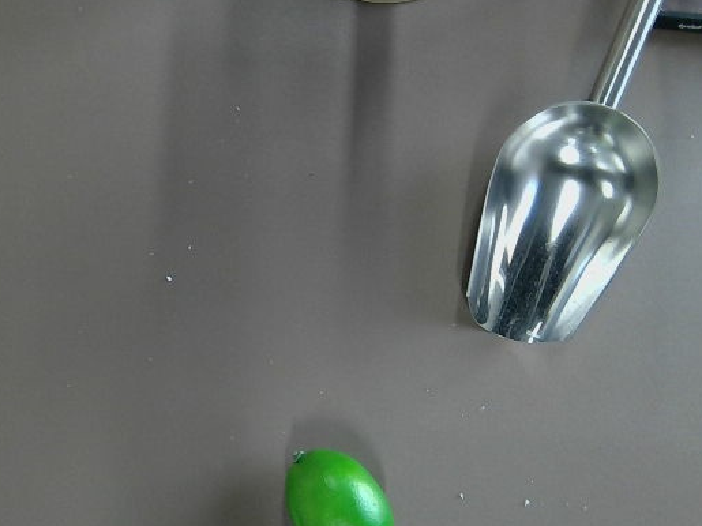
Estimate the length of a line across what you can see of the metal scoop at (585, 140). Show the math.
Actual size: about 8.1 cm
Edge pixels: (540, 112), (657, 185)
Apparent size = sqrt((657 - 540)^2 + (185 - 112)^2) = 138 px
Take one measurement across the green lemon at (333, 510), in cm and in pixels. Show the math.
Actual size: about 5.9 cm
Edge pixels: (286, 510), (391, 510)
Apparent size = 391 - 286 = 105 px
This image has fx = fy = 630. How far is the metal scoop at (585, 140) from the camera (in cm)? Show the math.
Depth = focal length * actual size / apparent size = 630 * 8.1 / 138 = 37.0 cm
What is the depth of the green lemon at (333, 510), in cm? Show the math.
Depth = focal length * actual size / apparent size = 630 * 5.9 / 105 = 35.4 cm
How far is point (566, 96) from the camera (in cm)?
41.7
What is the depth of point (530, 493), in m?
0.39
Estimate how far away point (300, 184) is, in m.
0.41
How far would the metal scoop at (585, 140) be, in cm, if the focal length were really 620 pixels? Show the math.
Depth = focal length * actual size / apparent size = 620 * 8.1 / 138 = 36.4 cm
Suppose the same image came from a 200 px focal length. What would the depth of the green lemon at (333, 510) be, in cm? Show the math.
Depth = focal length * actual size / apparent size = 200 * 5.9 / 105 = 11.2 cm
